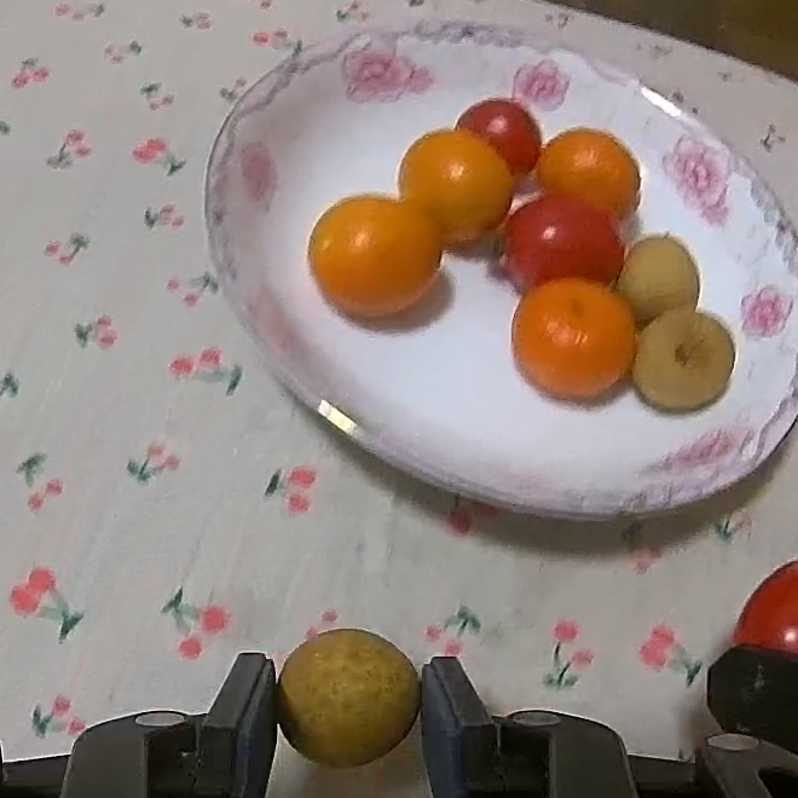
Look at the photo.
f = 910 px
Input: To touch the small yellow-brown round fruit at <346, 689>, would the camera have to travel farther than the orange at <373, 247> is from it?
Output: no
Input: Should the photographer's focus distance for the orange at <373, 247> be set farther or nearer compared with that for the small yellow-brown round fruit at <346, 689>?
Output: farther
